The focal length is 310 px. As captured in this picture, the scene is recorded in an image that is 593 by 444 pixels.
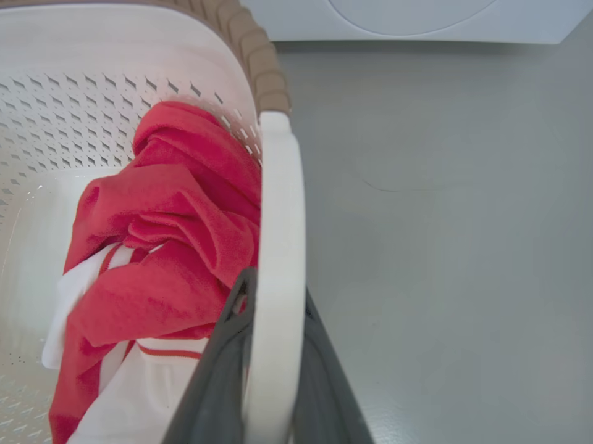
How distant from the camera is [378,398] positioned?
0.210 m

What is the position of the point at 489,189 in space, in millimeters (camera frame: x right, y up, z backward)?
(132, 23, -222)

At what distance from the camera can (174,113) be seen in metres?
0.144

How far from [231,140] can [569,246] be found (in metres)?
0.227

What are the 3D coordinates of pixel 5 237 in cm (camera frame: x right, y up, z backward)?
(-24.0, -1.3, -22.1)

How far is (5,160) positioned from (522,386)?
394mm

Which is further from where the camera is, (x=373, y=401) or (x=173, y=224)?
(x=373, y=401)

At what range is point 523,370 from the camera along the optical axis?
20.4 centimetres

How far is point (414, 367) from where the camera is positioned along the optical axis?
21.1cm

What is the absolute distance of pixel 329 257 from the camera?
0.225 meters

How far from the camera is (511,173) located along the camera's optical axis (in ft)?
0.729

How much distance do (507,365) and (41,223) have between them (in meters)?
0.361

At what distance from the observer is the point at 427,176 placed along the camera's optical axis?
22.8 cm

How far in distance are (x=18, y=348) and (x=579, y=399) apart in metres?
0.393

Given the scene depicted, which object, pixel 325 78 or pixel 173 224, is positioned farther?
pixel 325 78

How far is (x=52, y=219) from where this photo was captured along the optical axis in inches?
9.09

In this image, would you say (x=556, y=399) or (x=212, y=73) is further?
(x=556, y=399)

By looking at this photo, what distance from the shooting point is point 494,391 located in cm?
20.4

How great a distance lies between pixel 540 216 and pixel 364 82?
0.155 m

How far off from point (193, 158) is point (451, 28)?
0.158 meters

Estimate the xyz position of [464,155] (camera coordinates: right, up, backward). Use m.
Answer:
(0.119, 0.048, -0.227)
